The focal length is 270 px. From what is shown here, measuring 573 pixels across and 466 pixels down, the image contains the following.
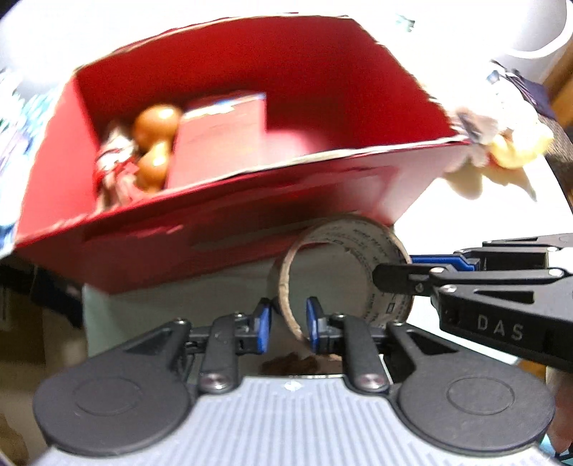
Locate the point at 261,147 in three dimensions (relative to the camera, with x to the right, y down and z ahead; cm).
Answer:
(-3.0, -8.1, 22.7)

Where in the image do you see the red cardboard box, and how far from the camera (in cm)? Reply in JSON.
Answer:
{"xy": [251, 222], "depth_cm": 16.0}

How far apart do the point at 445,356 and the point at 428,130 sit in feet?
0.551

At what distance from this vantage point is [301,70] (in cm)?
26.5

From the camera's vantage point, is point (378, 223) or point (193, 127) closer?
point (378, 223)

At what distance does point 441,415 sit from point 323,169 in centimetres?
11.4

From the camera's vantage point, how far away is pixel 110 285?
185 mm

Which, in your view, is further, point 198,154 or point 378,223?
point 198,154

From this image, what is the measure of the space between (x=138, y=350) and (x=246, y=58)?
278 millimetres

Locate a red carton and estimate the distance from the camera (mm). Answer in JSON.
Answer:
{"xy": [222, 143], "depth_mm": 224}

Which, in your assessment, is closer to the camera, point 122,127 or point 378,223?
point 378,223

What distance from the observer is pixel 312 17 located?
20.1cm

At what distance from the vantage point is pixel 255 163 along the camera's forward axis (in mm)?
219

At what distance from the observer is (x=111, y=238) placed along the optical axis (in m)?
0.113

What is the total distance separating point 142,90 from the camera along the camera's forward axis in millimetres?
217

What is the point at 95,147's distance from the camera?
21.6 cm

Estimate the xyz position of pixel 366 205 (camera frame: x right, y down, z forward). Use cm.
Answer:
(5.2, -2.4, 19.1)

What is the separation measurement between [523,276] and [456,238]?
0.206 metres

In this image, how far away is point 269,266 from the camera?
237mm
